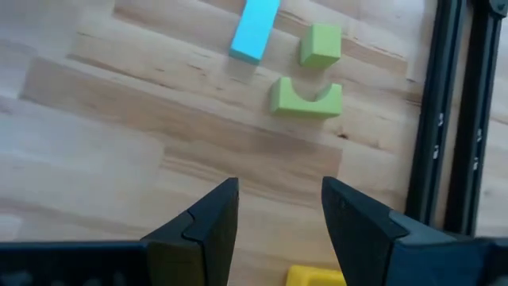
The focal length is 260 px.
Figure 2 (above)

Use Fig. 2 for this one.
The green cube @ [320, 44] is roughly 4.0 cm across.
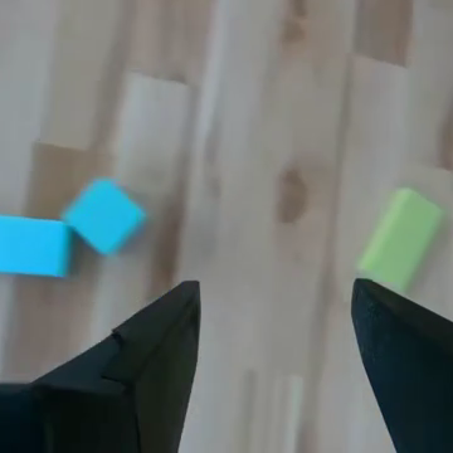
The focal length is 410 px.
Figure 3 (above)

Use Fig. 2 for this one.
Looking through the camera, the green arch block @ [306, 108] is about 23.3 cm away.
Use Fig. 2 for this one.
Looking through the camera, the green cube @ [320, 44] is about 23.9 cm away.
